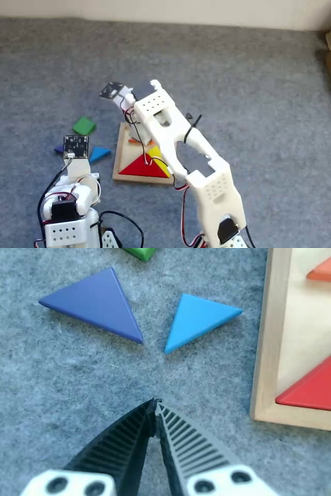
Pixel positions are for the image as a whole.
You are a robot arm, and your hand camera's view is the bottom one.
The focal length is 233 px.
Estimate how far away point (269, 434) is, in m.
0.127
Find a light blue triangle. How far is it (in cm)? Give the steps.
Location: (196, 318)
Edge pixels: (183, 294), (204, 333)
Span in pixels = √((204 − 183)² + (333 − 294)²) = 44 px
Actual span ≈ 2.4 cm
Depth = focal length × actual span ÷ span in pixels = 233 × 2.4 ÷ 44 = 12.7 cm
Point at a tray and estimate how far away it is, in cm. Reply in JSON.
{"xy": [263, 351], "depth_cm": 12.3}
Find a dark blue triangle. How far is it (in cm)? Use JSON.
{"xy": [96, 302], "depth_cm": 13.0}
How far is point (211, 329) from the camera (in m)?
0.127
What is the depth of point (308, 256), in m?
0.130
